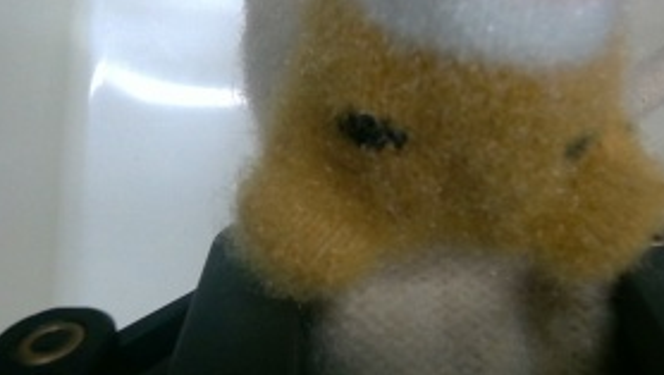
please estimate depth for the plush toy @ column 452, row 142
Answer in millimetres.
62 mm, roughly.
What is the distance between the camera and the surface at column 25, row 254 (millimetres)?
It's about 169 mm away.
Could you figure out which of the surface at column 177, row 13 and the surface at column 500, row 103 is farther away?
The surface at column 177, row 13 is farther.
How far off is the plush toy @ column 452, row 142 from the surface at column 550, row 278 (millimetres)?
Approximately 24 mm.
